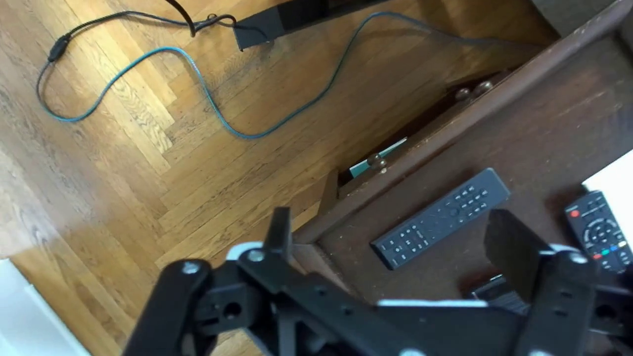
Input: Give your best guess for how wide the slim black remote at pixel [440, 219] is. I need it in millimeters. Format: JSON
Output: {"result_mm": 46}
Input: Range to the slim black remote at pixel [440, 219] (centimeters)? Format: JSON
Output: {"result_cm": 45.4}
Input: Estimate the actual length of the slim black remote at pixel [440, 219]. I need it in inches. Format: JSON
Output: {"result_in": 6.9}
